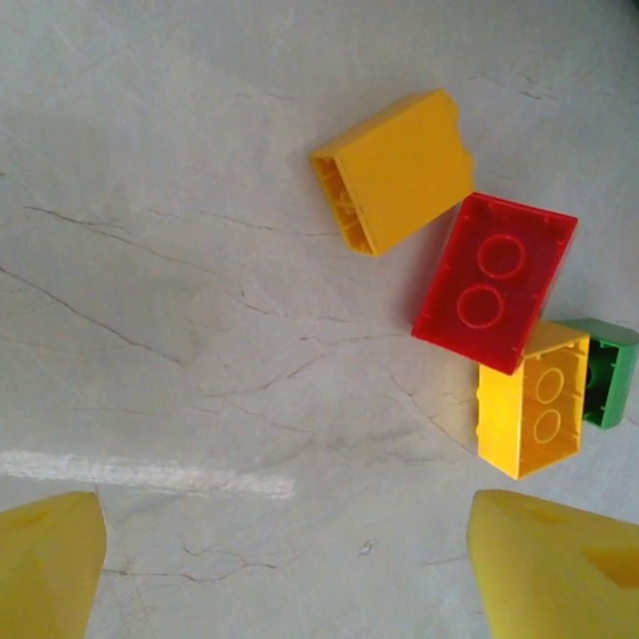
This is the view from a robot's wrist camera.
Suppose the picture is reflected across a vertical line. Would the green brick near (615, 345) then sit to the right or left of the orange-yellow brick near (397, 169)?
1: left 2: right
1
Nudge the orange-yellow brick near (397, 169) a little rightward in the picture: are the red lego near (506, 246) and the orange-yellow brick near (397, 169) then further apart or closer together?
1: closer together 2: further apart
1
If the red lego near (506, 246) is nudged a bit to the right in the camera view, does the horizontal gap between it and the green brick near (615, 345) shrink?
1: no 2: yes
2
